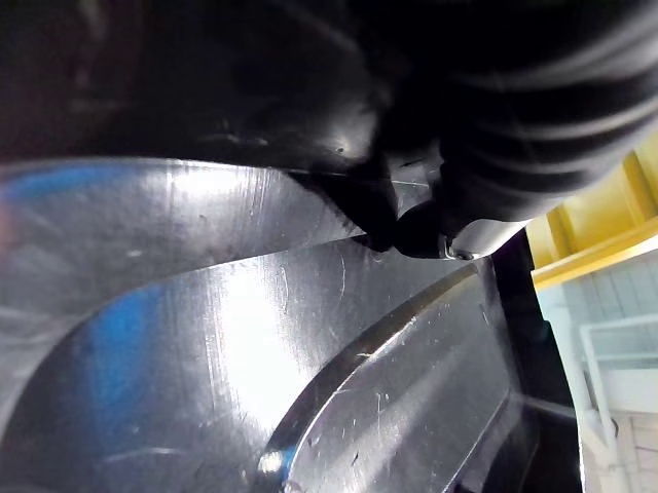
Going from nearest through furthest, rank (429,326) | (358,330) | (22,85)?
(22,85) → (358,330) → (429,326)

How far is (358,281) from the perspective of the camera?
0.11 metres

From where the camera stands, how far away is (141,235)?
0.214 ft

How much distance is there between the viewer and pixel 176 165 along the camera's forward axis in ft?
0.23

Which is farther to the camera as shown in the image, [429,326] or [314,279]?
[429,326]

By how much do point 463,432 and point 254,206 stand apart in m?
0.11

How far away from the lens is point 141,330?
2.60 inches

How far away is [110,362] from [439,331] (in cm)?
11.6

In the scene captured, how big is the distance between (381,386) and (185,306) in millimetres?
74

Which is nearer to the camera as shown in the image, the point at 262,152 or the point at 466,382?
the point at 262,152

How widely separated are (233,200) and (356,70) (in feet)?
0.12

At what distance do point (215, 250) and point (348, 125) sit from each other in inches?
1.78

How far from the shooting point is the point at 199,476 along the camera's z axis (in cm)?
6.5

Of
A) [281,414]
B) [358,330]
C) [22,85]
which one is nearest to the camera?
[22,85]

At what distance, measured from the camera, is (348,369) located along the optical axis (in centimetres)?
9.8

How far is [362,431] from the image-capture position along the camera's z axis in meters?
0.09

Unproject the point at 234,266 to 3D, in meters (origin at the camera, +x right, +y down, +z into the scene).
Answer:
(-0.024, 0.002, 0.075)

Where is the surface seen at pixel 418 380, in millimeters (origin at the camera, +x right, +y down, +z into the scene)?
(34, 51, 130)

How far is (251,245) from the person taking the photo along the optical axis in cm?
7.5

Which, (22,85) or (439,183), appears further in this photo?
(439,183)

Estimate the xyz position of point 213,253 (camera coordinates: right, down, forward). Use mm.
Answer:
(-29, -1, 73)

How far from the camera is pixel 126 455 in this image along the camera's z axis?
0.206 feet

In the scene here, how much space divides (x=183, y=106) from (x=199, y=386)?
6.2 centimetres
